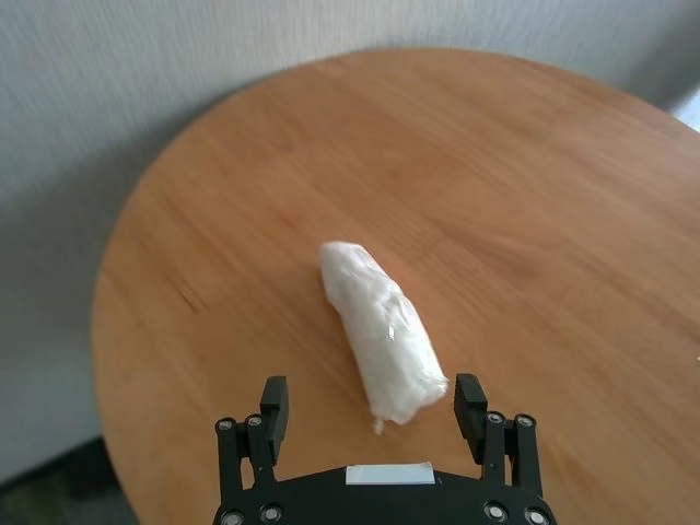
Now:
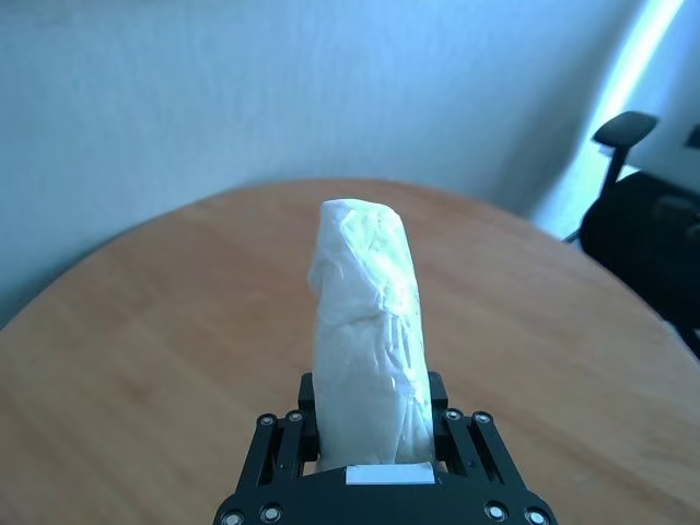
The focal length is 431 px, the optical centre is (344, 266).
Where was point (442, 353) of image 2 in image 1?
[576, 231]
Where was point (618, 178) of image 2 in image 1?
out of view
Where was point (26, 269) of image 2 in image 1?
[175, 101]
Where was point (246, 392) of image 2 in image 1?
[389, 235]
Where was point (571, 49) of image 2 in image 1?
out of view
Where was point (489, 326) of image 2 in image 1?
[626, 214]
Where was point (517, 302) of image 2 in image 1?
[658, 197]
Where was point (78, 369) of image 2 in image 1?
[234, 194]
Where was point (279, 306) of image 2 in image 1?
[417, 166]
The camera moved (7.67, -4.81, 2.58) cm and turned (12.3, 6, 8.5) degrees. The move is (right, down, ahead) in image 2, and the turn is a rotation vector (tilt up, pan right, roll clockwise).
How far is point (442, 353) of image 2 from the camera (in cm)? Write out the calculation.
Same point in image 1: (576, 231)
Lens distortion: small
With the camera's turn undone = (576, 231) rotated by (-12.3, -6, -8.5) degrees = (520, 294)
Parallax in x = 520 - 442 = 78 px
Pixels from centre = 520 - 344 = 176 px
Depth = (focal length * move right - pixels from centre * move ahead) / parallax = (431 * 7.67 - 176 * 2.58) / 78 = (3305.77 - 454.08) / 78 = 2851.69 / 78 = 36.6 cm
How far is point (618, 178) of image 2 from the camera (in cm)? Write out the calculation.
Same point in image 1: out of view, so can't triangulate
Depth by eye ≈ 115.0 cm
